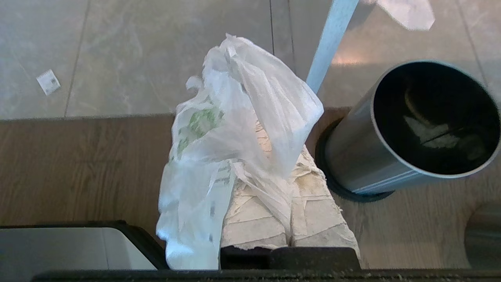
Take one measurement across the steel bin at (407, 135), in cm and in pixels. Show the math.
Real span ≈ 19.0 cm
Edge pixels: (390, 69), (420, 183)
Span in pixels = √((420 - 390)² + (183 - 69)²) = 118 px
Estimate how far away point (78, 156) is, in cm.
68.6
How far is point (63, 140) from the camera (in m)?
0.70
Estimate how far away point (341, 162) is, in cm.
55.4
